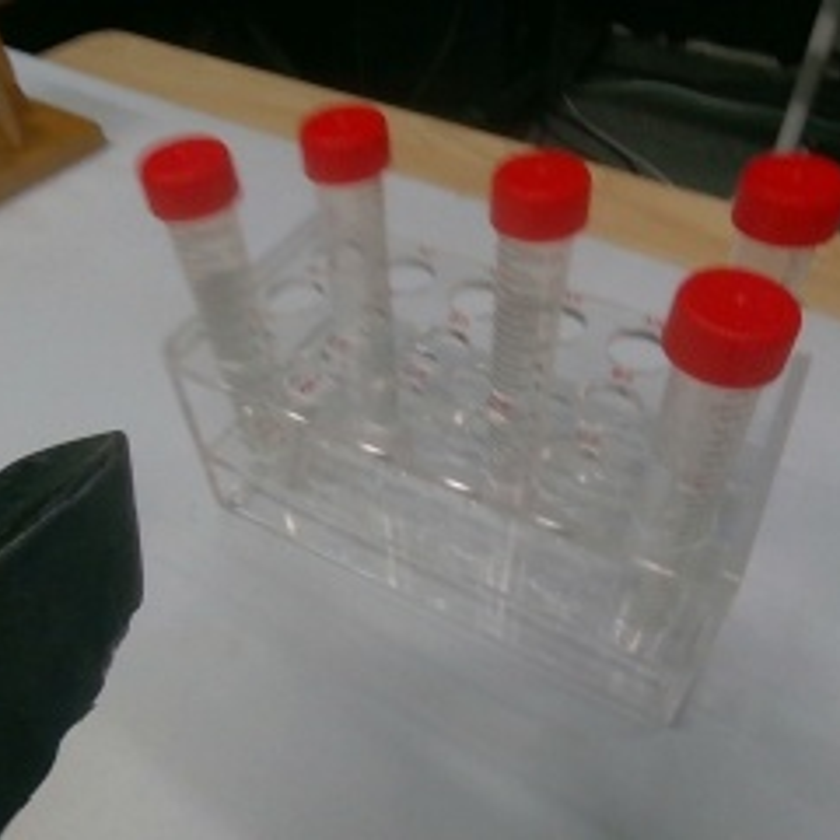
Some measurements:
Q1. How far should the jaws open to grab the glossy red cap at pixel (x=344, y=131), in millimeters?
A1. approx. 19 millimeters

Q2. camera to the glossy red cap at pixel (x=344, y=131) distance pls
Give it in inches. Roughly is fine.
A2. approx. 7 inches

